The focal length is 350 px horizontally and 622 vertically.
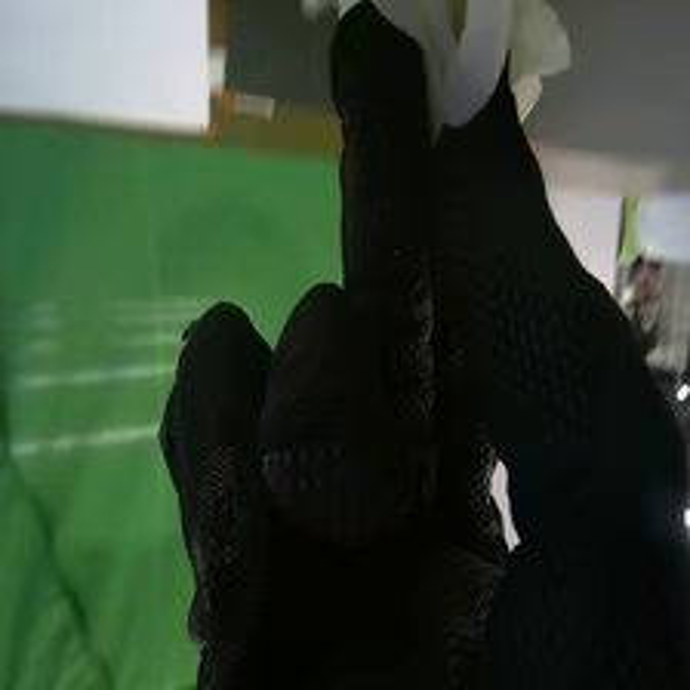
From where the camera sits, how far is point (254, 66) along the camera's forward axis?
184 millimetres

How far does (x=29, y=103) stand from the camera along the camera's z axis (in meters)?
0.226

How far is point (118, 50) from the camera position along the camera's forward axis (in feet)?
0.565

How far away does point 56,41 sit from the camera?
16.5 centimetres

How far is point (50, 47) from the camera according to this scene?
0.168m

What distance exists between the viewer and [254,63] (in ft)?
0.596

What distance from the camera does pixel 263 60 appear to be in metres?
0.178
